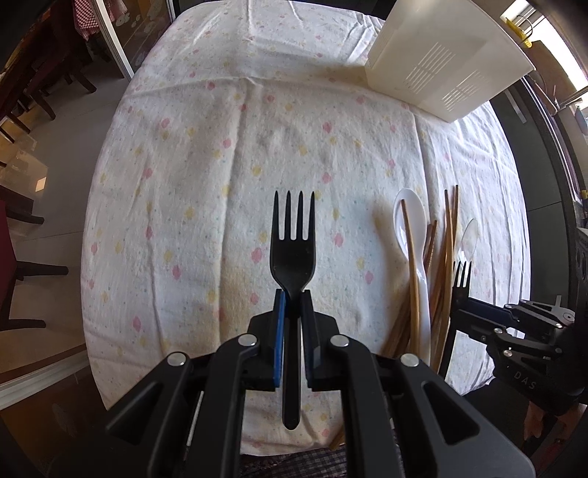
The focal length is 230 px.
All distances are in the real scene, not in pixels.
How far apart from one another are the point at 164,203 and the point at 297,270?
111 mm

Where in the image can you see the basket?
(441, 62)

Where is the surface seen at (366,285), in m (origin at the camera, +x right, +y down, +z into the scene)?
(0.058, 0.033, 0.164)

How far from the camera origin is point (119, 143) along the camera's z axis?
0.484 feet

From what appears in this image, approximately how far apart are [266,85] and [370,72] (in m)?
0.11

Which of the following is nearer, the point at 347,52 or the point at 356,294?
the point at 356,294

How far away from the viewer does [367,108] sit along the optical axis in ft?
0.61

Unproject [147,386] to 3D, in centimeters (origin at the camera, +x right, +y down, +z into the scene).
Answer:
(-4.6, 4.6, 5.0)

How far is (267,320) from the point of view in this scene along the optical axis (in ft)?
0.31

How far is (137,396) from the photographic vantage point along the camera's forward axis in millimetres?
45

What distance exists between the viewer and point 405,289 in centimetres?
16.9

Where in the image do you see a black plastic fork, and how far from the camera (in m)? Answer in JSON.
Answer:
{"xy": [293, 250], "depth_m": 0.125}

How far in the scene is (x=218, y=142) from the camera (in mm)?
160

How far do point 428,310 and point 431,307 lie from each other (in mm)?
16

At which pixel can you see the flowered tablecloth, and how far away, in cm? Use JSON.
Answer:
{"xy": [220, 146], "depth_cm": 16.0}

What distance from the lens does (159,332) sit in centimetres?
13.6

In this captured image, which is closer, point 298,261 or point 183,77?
point 298,261

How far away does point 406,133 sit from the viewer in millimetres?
190

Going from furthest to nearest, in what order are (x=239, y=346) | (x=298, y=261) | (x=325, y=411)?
(x=325, y=411) → (x=298, y=261) → (x=239, y=346)

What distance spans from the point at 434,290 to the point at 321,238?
0.12 metres
